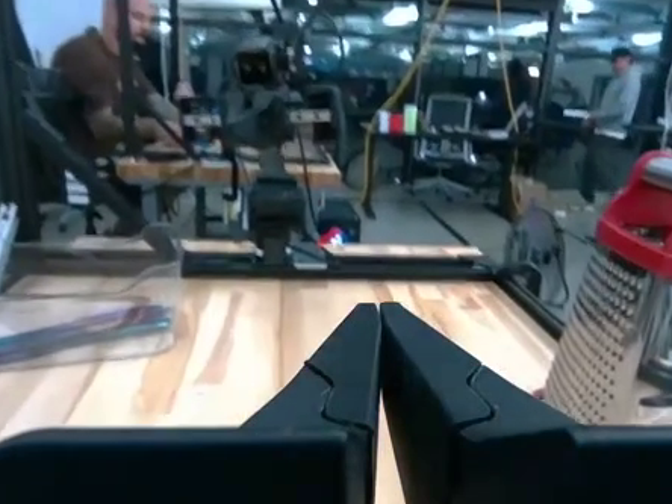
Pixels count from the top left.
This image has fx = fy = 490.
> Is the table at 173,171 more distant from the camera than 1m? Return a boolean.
true
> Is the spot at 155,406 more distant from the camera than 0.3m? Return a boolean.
true
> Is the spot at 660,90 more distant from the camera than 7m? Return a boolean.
false
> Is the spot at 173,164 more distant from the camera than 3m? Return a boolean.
false
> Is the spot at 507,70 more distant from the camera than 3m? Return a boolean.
true
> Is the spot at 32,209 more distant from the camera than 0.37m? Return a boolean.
true
